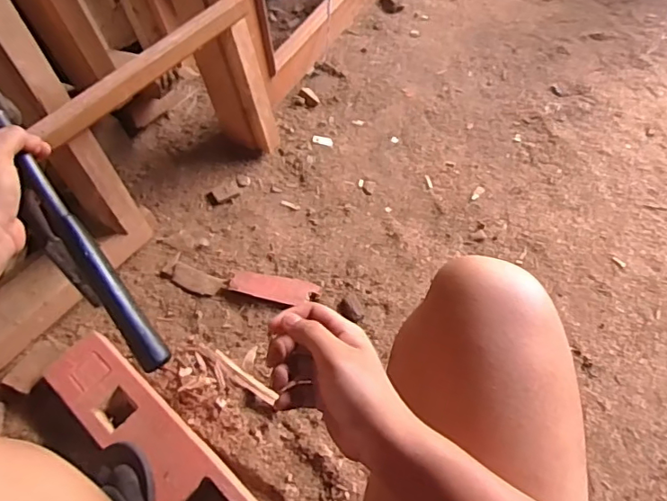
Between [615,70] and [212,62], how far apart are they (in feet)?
3.238

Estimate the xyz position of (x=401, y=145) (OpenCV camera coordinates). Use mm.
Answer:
(149, -232, 1169)

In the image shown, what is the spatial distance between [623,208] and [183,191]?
896 mm

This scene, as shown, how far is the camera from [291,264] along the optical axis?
0.987 meters

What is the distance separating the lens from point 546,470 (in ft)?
1.408

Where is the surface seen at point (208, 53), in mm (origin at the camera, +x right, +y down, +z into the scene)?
(-226, -356, 959)

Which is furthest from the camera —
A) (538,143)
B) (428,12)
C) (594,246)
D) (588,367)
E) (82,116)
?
(428,12)

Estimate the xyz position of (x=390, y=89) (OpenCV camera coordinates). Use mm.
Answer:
(134, -380, 1252)

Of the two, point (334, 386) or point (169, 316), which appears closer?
point (334, 386)

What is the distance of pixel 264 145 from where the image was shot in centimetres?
108.5

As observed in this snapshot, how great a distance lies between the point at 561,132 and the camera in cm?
120.3

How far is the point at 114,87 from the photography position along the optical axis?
0.735 meters

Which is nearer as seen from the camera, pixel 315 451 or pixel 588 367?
pixel 315 451

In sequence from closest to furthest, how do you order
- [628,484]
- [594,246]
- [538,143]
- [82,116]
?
1. [82,116]
2. [628,484]
3. [594,246]
4. [538,143]

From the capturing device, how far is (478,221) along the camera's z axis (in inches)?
42.10

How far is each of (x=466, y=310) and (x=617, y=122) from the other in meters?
0.984

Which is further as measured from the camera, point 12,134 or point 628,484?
point 628,484

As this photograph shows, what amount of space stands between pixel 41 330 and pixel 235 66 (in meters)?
0.547

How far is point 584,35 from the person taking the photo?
1.377 meters

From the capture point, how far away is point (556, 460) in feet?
1.425

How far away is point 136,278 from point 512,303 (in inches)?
27.46

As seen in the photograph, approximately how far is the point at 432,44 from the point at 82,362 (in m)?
1.073

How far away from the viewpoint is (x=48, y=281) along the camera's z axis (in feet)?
2.795
